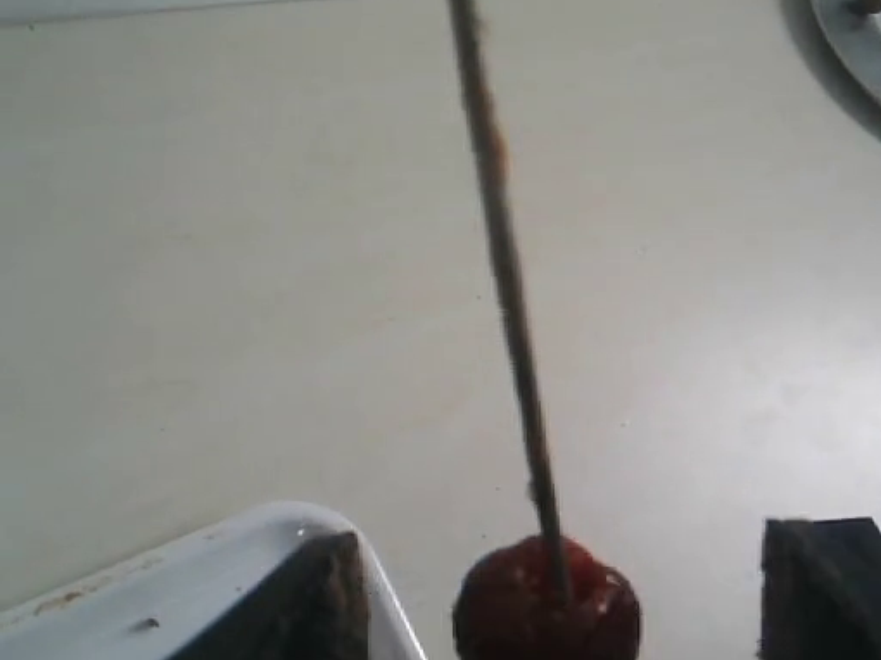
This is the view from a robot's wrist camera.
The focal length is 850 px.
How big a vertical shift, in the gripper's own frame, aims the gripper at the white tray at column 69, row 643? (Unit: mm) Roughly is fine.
91mm down.

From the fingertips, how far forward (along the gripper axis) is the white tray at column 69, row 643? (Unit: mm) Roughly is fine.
102mm.

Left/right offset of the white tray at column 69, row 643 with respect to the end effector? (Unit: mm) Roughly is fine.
139mm left.

